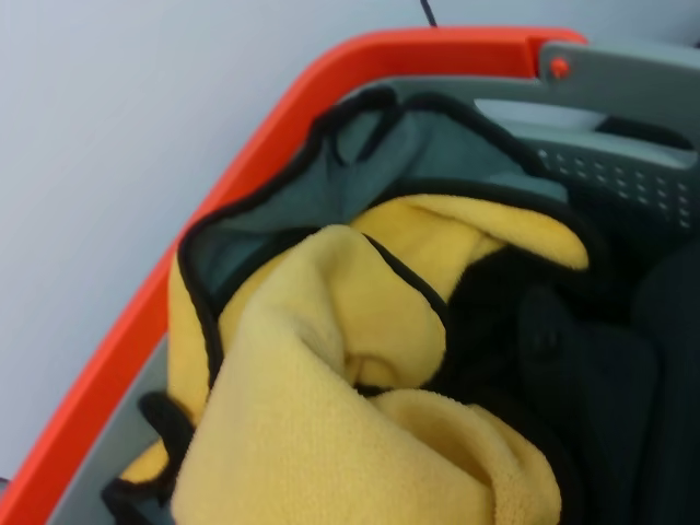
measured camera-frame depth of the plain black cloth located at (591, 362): 22.3 centimeters
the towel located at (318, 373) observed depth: 21.2 centimeters
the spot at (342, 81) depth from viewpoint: 36.5 centimeters
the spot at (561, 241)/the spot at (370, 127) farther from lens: the spot at (370, 127)
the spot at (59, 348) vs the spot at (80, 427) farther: the spot at (59, 348)
